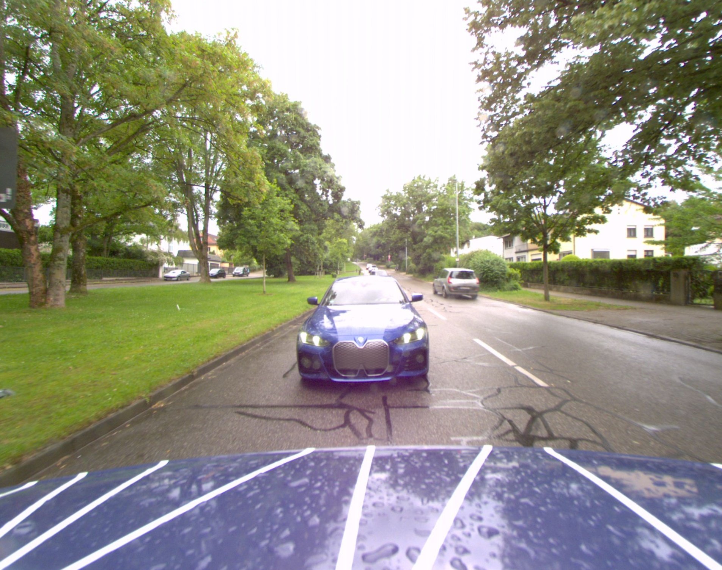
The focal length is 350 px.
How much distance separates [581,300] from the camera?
16.1 meters

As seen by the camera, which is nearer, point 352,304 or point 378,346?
point 378,346

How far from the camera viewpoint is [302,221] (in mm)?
31017

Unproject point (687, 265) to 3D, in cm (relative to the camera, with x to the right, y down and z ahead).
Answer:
(1213, -74, 1235)

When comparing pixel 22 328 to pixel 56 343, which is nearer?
pixel 56 343

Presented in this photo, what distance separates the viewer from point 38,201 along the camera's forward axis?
106 ft

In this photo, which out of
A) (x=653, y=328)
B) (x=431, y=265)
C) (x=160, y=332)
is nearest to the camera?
(x=160, y=332)

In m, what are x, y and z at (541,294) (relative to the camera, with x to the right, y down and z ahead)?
(10.32, 0.51, 19.31)

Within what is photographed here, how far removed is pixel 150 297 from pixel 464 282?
14.6 meters

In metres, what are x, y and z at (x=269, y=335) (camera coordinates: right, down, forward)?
(-2.24, 1.25, 8.76)

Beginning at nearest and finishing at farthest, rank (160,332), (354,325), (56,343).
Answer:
(354,325) < (56,343) < (160,332)

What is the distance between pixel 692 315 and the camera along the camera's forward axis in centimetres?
1084

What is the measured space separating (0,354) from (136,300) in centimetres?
945

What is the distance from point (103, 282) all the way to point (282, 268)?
19421 millimetres

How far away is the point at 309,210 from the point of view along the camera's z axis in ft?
88.6

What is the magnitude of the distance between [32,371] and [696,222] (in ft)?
83.6

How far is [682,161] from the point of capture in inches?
380

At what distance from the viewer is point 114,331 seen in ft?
26.3

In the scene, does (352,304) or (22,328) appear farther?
(22,328)

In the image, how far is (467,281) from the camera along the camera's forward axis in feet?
53.0

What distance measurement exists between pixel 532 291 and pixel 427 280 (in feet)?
59.7

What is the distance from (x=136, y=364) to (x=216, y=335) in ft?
8.11

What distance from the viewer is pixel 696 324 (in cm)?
951
